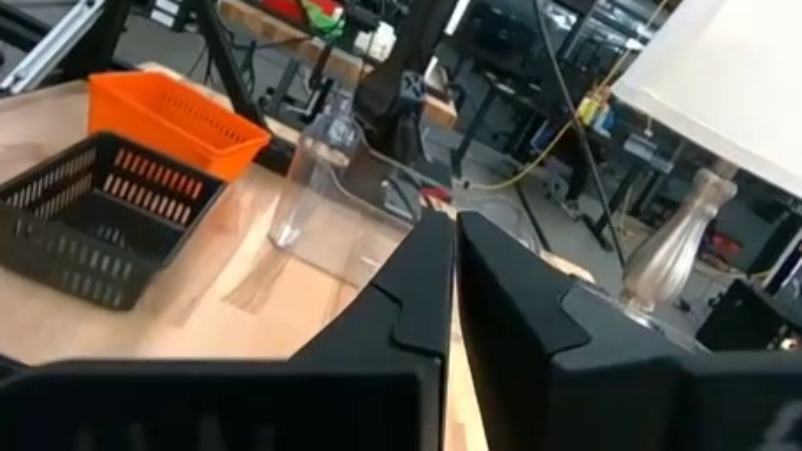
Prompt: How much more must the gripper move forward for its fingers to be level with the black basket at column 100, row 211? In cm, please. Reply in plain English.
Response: 32.3 centimetres forward.

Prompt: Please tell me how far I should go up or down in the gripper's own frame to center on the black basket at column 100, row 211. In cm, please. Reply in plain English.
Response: Go 15.8 centimetres down.

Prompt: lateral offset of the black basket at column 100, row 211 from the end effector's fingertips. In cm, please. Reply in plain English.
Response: It's 26.7 centimetres to the left.

